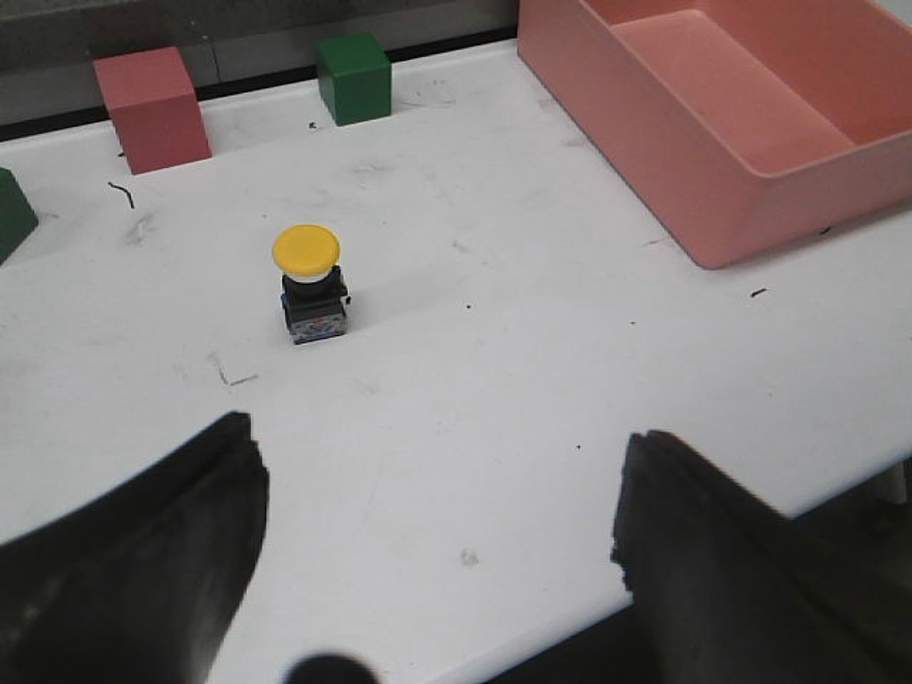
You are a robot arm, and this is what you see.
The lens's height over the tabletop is 37.2 centimetres.
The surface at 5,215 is 2.6 centimetres above the tabletop.
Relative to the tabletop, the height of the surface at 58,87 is 3.6 centimetres.
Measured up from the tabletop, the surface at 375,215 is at 0.0 centimetres.
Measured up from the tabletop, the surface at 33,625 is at 30.6 centimetres.
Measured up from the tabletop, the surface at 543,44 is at 4.0 centimetres.
